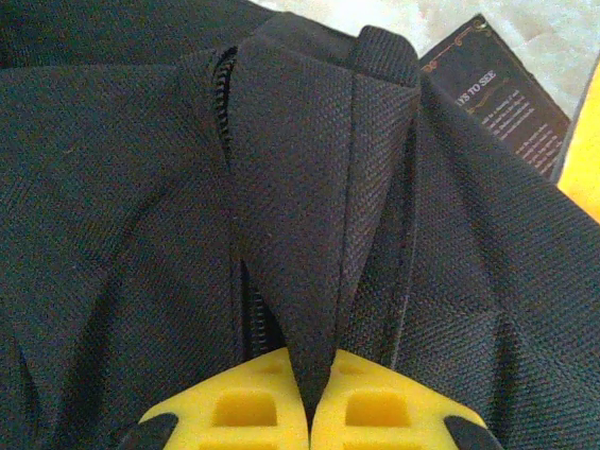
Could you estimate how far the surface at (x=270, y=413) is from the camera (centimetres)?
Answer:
~7.2 centimetres
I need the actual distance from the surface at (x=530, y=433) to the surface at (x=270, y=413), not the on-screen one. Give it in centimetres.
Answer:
~6.8 centimetres
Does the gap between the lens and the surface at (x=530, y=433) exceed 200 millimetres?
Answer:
nope
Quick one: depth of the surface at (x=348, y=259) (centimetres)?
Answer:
~7.8 centimetres
